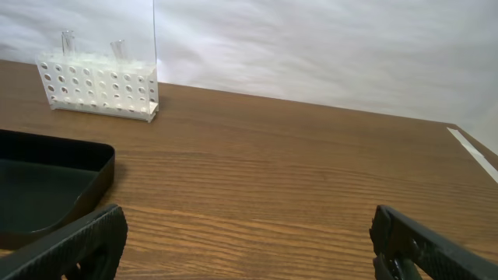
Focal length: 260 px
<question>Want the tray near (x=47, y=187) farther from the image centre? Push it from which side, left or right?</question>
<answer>right</answer>
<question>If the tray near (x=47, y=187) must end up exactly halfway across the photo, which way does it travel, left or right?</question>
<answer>right</answer>
